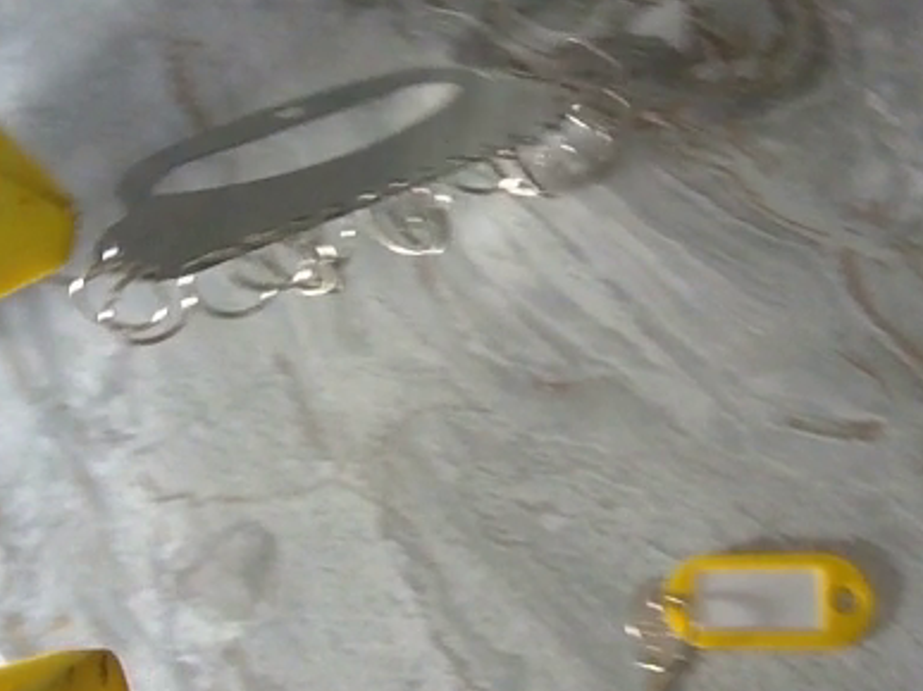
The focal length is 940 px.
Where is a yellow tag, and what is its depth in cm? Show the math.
Location: (773, 604)
Opposite edges: (664, 602), (874, 602)
Size in pixels = 874 - 664 = 210 px
Real size ≈ 4.9 cm
Depth = focal length × real size / size in pixels = 940 × 4.9 / 210 = 21.9 cm
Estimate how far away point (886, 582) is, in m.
0.215
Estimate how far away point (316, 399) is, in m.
0.296
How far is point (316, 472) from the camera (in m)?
0.285
